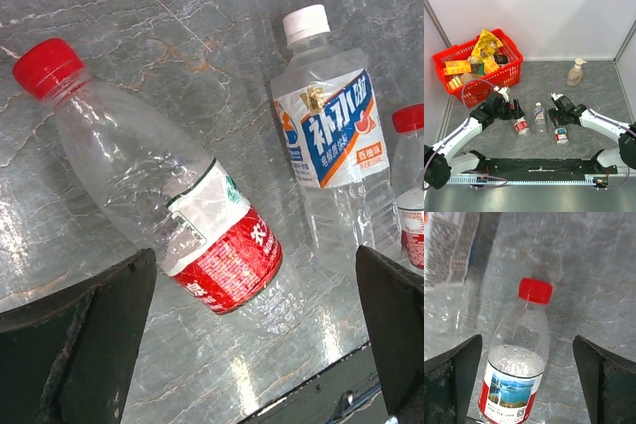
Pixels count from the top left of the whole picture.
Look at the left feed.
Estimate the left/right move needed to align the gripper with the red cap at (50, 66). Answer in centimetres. 10.0 centimetres to the left.
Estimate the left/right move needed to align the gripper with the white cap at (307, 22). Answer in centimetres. 3.5 centimetres to the right.
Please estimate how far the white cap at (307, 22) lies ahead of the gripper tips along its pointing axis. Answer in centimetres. 16.4 centimetres.
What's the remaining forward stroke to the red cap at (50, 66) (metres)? 0.082 metres.
